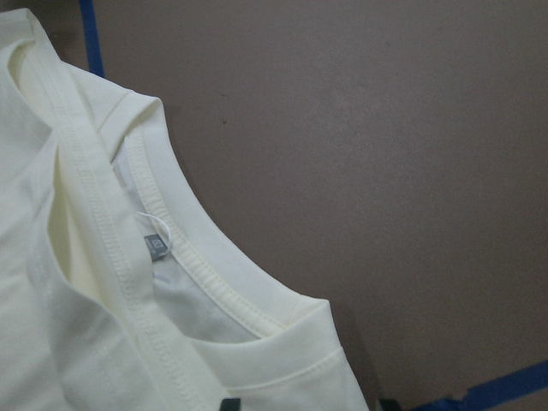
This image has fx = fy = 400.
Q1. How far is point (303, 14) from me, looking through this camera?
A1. 10.9 in.

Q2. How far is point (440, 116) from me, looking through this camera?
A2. 9.1 in.

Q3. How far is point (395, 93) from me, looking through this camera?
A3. 9.5 in.

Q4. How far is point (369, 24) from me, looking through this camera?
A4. 10.5 in.

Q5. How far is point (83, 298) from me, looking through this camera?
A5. 7.8 in.

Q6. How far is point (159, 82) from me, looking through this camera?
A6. 10.6 in.

